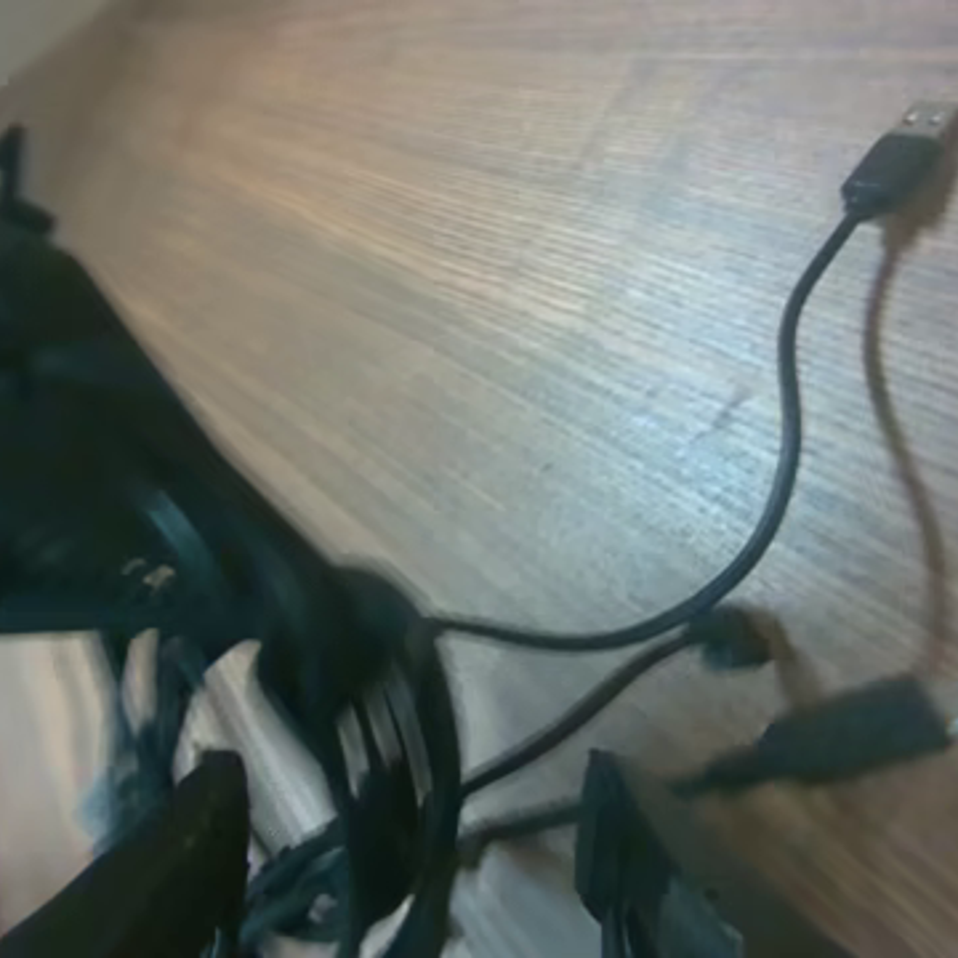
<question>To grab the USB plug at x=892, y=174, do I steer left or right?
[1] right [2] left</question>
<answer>1</answer>
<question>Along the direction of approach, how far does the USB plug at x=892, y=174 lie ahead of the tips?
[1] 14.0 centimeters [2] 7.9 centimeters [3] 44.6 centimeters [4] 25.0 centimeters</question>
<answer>1</answer>
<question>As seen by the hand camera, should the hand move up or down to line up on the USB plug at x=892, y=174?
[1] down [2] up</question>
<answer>2</answer>
